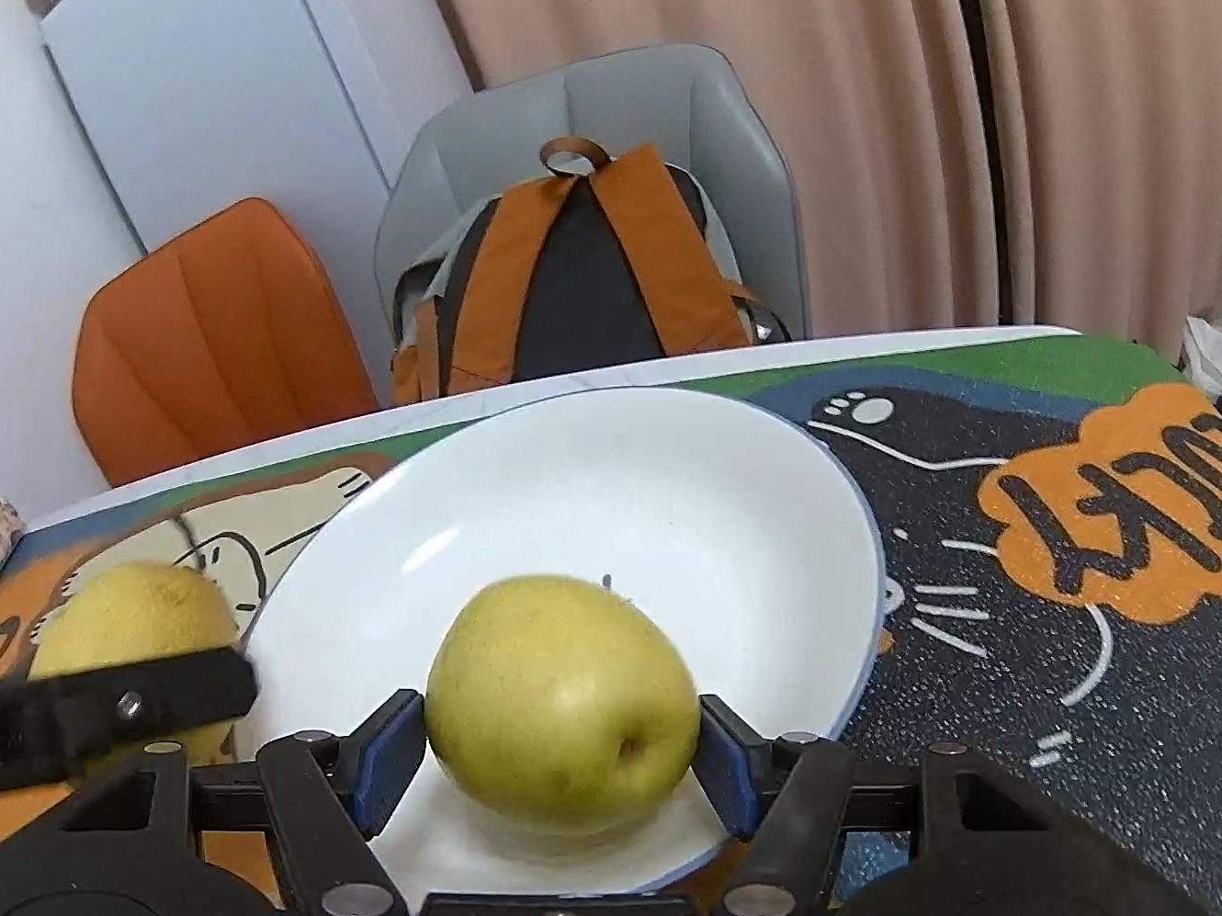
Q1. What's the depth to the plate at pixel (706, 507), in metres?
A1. 0.231 m

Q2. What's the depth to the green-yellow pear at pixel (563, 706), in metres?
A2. 0.113 m

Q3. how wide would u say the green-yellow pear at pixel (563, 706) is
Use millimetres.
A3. 52 mm

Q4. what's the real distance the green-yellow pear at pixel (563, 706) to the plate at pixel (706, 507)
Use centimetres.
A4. 13.4 cm

